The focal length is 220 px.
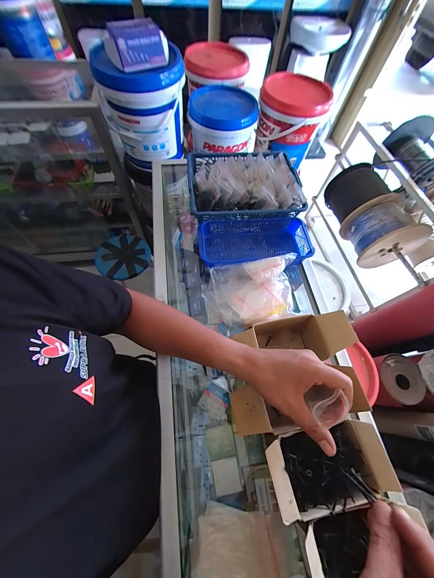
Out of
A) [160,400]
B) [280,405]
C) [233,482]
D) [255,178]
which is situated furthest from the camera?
[255,178]

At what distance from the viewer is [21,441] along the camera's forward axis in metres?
0.17

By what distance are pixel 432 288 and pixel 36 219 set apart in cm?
232.0

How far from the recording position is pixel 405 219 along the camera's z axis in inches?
43.81

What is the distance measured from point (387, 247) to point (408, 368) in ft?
2.00

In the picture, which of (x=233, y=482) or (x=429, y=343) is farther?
(x=429, y=343)

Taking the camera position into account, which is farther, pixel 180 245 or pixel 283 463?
pixel 180 245

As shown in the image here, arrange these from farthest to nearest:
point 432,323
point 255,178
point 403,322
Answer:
point 403,322 > point 432,323 > point 255,178

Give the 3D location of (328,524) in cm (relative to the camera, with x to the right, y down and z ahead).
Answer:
(14.3, 30.2, 28.0)

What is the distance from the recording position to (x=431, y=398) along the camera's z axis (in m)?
1.01

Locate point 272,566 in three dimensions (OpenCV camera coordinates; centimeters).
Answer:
(7.5, 37.3, 29.3)

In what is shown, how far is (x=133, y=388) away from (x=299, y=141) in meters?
1.19

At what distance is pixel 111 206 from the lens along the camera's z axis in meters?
1.46

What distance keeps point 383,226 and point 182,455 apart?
54.52 inches

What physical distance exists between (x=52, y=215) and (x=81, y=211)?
0.715 ft

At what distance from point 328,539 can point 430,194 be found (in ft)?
4.82

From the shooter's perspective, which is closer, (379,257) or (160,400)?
(160,400)

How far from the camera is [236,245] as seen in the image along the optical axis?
61.4 centimetres

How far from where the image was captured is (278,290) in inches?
18.99

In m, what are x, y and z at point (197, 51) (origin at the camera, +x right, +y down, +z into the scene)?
(-0.087, -1.054, 0.968)

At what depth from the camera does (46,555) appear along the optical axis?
16.6 centimetres

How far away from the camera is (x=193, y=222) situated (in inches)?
30.17

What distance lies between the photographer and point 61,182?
121.5 centimetres
